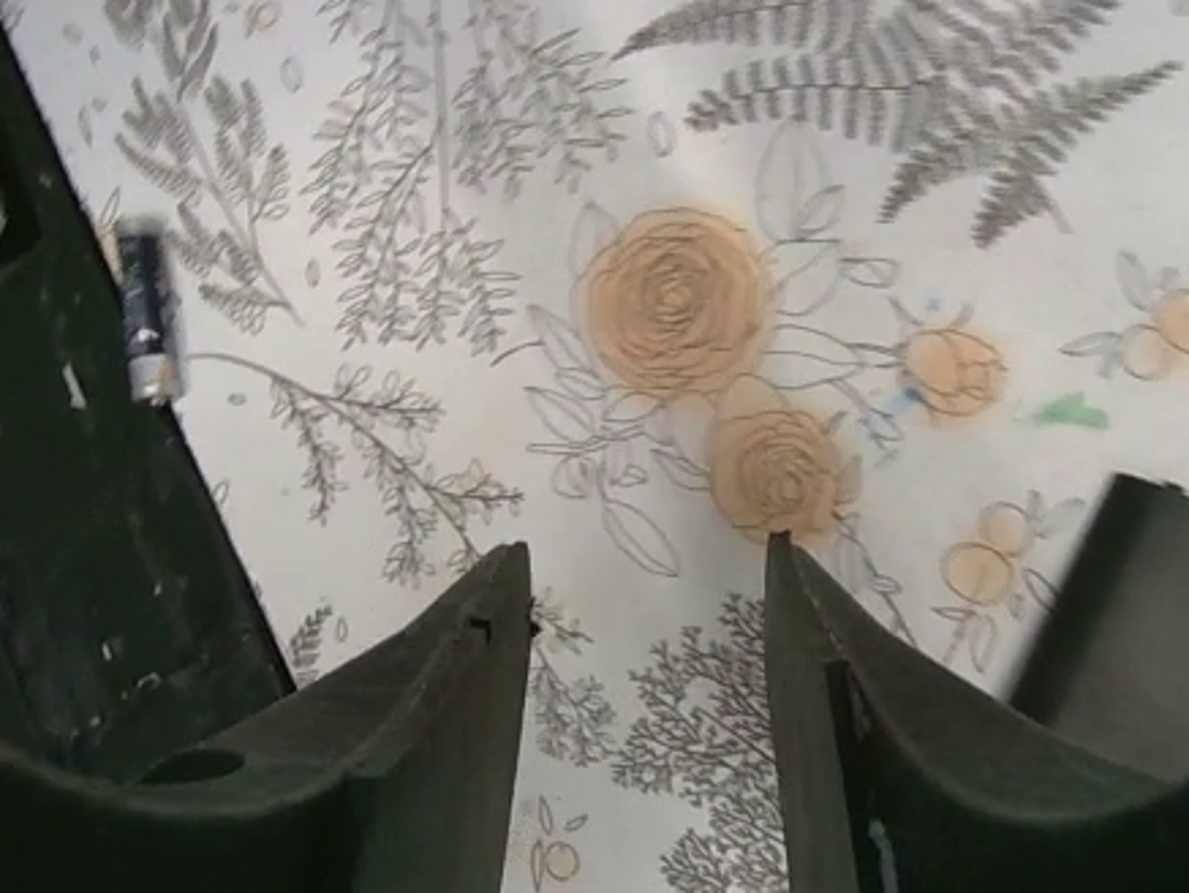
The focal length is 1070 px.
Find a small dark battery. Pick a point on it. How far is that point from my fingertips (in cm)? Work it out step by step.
Where the fingertips would meet: at (646, 569), depth: about 14.9 cm
Small dark battery: at (145, 281), depth: about 24.7 cm
Ahead = object depth - fingertip depth = 24.7 - 14.9 = 9.8 cm
Right of the fingertips: about -11.8 cm
Down from the fingertips: about -5.4 cm
Total distance = sqrt(ahead^2 + right^2 + down^2) = sqrt(9.8^2 + (-11.8)^2 + (-5.4)^2) = 16.3 cm
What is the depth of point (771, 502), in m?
0.212
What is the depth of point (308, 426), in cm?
23.7
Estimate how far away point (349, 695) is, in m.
0.091
